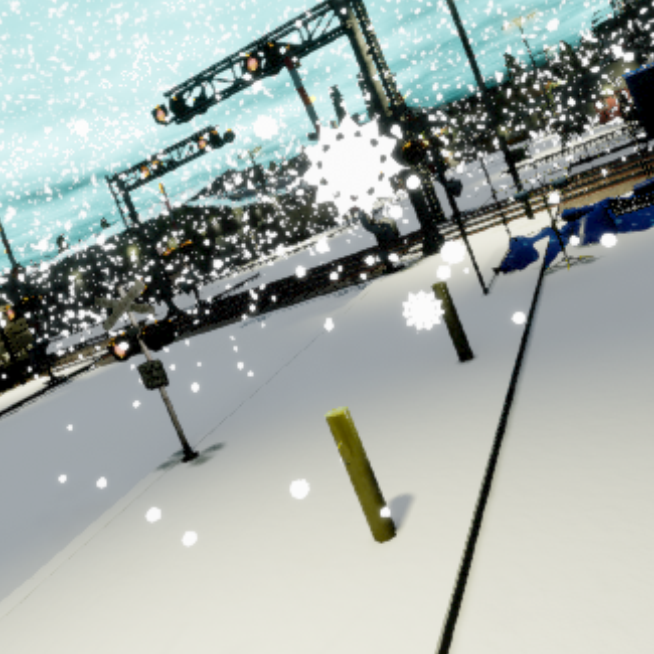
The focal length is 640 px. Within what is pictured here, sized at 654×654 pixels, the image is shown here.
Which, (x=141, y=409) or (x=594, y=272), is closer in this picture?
(x=594, y=272)

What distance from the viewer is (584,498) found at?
5.60 metres

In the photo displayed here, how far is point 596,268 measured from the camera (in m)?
12.5

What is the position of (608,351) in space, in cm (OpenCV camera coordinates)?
(340, 25, 840)

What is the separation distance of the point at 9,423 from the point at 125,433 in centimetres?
1070

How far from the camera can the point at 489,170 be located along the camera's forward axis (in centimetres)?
6432

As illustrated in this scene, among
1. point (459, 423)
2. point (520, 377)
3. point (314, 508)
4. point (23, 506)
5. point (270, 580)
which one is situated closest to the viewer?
point (270, 580)

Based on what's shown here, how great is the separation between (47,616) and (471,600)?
433 cm

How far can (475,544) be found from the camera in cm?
550

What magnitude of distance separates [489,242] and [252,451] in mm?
12221

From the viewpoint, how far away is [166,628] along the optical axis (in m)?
5.61

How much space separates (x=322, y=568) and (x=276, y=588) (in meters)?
0.42

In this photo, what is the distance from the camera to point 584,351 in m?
8.71

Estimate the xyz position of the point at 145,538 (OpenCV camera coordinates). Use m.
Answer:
(-2.15, 2.43, 7.58)

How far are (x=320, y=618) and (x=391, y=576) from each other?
2.06 feet

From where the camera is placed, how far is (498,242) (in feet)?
60.8

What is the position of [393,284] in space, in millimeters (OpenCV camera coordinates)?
(1759, -1261, 18316)

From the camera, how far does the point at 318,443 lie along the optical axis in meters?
8.49

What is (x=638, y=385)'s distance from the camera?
721 centimetres

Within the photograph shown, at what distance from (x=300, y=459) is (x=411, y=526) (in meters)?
2.61

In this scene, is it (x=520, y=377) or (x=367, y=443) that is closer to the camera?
(x=367, y=443)

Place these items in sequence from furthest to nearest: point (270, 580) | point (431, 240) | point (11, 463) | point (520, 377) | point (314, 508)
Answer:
point (431, 240), point (11, 463), point (520, 377), point (314, 508), point (270, 580)

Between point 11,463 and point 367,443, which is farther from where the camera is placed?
point 11,463
